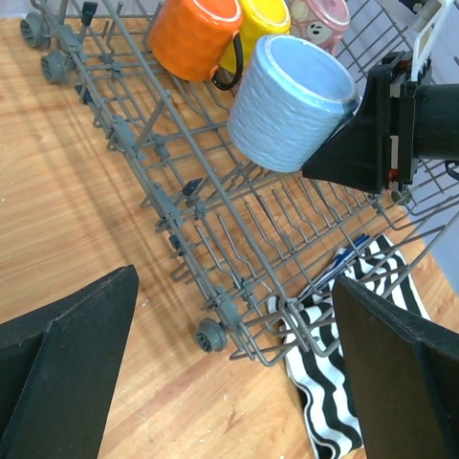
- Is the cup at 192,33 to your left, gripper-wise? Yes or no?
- yes
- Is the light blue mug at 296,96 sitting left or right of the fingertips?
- Pretty sure it's right.
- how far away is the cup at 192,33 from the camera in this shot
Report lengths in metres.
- The camera is 0.405 meters from the cup at 192,33.
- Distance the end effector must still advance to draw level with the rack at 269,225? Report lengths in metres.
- Approx. 0.250 meters.
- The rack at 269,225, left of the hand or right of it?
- I'm going with right.
